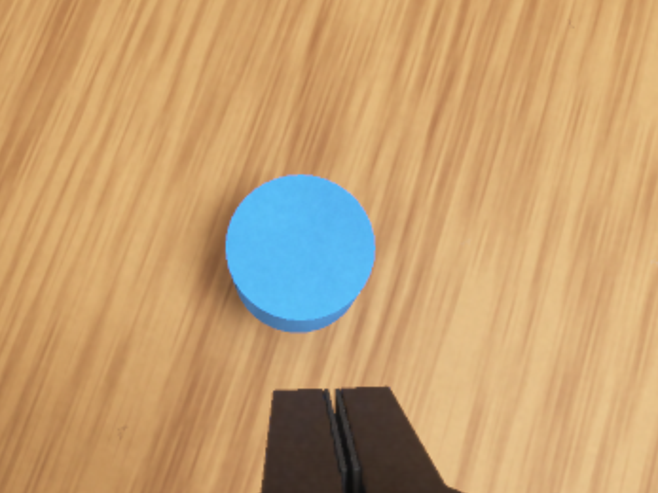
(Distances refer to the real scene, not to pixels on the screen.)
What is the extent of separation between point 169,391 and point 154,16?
127mm

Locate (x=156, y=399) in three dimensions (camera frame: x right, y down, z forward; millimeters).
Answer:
(-53, 47, 227)

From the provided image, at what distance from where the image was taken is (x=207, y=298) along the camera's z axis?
23.5 centimetres

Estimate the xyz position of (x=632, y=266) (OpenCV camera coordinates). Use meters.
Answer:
(0.095, 0.006, 0.246)

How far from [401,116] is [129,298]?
106mm

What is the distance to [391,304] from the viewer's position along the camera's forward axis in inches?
9.39

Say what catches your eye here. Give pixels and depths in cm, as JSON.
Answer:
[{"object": "cylinder", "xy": [300, 253], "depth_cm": 20.8}]

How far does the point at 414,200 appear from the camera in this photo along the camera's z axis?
0.246 metres

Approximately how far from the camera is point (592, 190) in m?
0.251

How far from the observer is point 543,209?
0.248 m

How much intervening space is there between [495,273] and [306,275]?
0.069 meters

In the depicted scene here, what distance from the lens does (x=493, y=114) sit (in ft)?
0.836

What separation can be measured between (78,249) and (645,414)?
0.596 feet

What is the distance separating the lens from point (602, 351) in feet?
0.786

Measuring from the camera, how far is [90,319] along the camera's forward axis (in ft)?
0.759
